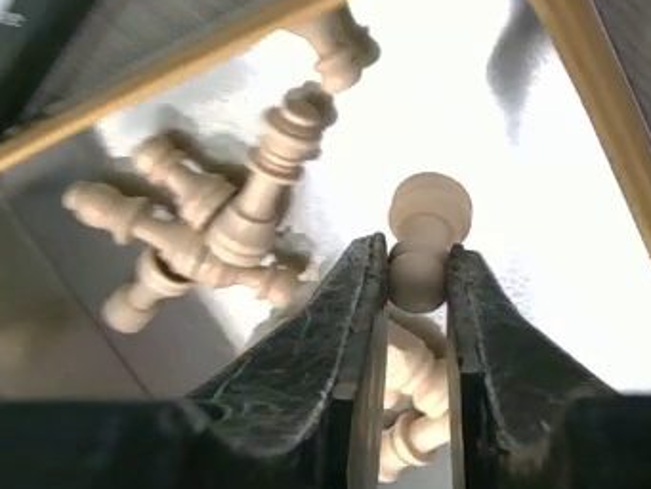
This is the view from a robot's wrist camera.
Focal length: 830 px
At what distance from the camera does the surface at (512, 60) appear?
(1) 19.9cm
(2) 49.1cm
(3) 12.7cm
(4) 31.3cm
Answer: 1
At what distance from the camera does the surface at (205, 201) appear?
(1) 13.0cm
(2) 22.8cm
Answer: 2
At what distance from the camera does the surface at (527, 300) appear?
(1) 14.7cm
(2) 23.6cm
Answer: 2
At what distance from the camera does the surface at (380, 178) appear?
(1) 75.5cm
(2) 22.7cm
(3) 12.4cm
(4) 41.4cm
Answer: 2
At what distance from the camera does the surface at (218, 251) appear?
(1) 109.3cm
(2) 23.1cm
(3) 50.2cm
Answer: 2
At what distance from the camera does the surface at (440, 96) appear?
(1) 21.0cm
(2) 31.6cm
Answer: 1
